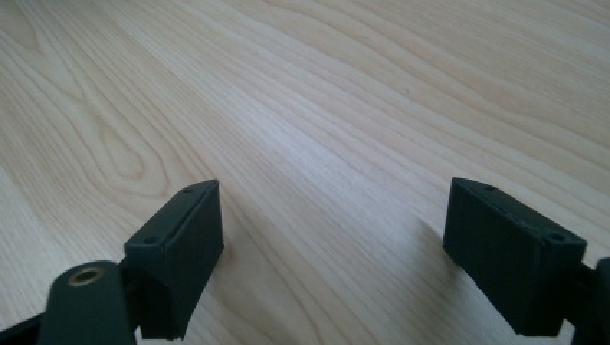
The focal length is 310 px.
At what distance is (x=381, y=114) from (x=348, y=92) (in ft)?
0.060

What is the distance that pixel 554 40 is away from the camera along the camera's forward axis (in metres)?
0.154

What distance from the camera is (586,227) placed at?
0.345 feet

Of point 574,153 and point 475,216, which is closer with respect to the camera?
point 475,216

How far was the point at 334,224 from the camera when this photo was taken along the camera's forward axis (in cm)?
10.8

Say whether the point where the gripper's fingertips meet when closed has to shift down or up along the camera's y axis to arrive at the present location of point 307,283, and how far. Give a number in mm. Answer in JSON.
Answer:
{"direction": "down", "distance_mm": 28}

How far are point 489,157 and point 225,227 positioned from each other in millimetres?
103

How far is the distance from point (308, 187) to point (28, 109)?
5.11 inches

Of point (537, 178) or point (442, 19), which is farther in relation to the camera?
point (442, 19)

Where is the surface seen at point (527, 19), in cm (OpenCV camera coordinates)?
(11.8, -8.1, 16.4)

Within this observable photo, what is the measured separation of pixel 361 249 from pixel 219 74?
0.102 metres

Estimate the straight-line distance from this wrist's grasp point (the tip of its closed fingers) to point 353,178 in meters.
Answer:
0.011

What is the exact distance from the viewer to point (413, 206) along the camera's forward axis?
0.363 ft

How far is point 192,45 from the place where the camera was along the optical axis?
15.8 cm

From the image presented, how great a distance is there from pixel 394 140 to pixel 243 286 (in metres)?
0.079

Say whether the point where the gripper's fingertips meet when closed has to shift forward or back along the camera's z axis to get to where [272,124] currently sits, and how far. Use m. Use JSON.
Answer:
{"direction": "forward", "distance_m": 0.018}

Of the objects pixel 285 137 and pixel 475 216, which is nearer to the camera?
pixel 475 216

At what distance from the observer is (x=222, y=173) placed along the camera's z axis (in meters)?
0.119

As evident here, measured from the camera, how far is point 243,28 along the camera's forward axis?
164 mm

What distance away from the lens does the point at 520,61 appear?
14.8 centimetres

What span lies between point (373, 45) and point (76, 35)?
155 millimetres

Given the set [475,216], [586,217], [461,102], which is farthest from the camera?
[461,102]

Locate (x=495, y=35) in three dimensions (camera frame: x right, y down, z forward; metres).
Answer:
(0.097, -0.070, 0.158)

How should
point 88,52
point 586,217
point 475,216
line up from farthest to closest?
point 88,52 → point 586,217 → point 475,216

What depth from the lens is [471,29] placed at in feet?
0.526

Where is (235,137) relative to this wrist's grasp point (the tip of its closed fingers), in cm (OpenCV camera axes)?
(-3.7, -2.1, 1.5)

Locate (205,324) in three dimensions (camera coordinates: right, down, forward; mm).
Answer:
(-30, 45, 92)
